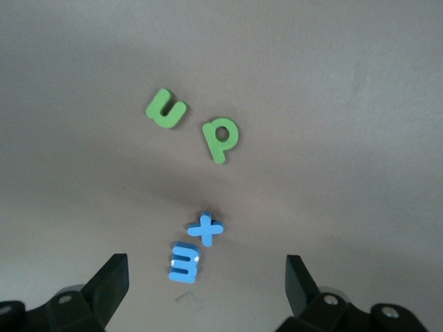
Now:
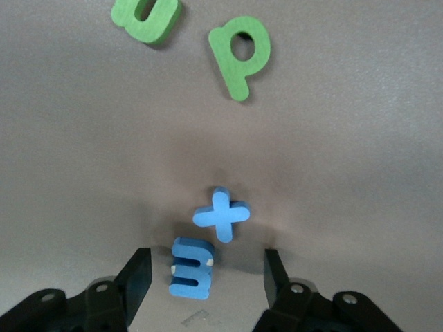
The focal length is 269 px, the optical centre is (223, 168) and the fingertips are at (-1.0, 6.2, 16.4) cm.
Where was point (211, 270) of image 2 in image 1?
[197, 264]
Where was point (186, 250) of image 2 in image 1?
[182, 250]
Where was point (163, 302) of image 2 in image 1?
[163, 285]
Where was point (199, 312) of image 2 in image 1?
[188, 292]
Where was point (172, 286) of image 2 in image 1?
[171, 273]
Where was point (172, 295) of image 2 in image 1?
[170, 280]
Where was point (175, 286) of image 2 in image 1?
[173, 273]
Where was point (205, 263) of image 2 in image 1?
[193, 259]
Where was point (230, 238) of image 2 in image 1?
[210, 243]
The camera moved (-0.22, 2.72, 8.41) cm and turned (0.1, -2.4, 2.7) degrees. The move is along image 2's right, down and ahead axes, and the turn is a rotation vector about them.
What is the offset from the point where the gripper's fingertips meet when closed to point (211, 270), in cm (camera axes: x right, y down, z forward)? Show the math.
Match in image 1: (197, 264)
Lens distortion: small
Corrected for the turn = (197, 264) rotated by (-0.1, 2.4, -2.7) degrees = (213, 265)
Shift in y = 265 - 270 = -5 px, too small to triangulate
Estimated depth ≈ 16.0 cm
Right of the camera = (x - centre x) × depth / focal length = (211 - 223) × 16.0 / 269 = -0.7 cm
Down from the camera = (y - centre y) × depth / focal length = (270 - 168) × 16.0 / 269 = 6.1 cm
From the fingertips = (right, down, depth) - fingertips = (-0.7, 6.1, 16.0) - (-1.0, 6.2, 16.4) = (0.3, -0.1, -0.4) cm
Between the fingers? yes
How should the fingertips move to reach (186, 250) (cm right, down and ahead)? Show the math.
Match in image 1: (182, 250)
Lens distortion: small
Corrected for the turn = (182, 250) rotated by (-0.1, 2.4, -2.7) degrees = (197, 252)
Shift in x = 197 - 186 = 11 px
Pixels from centre = 197 - 223 = -26 px
Depth = (focal length × move right - pixels from centre × move ahead) / shift = (269 × (-0.22) - (-26) × 8.41) / 11 = (-59.18 - (-218.66)) / 11 = 159.48 / 11 = 14.5 cm
Right of the camera = (x - centre x) × depth / focal length = (186 - 223) × 14.5 / 269 = -2.0 cm
Down from the camera = (y - centre y) × depth / focal length = (250 - 168) × 14.5 / 269 = 4.4 cm
From the fingertips = (right, down, depth) - fingertips = (-2.0, 4.4, 14.5) - (-1.0, 6.2, 16.4) = (-1.0, -1.8, -1.9) cm
Between the fingers? no
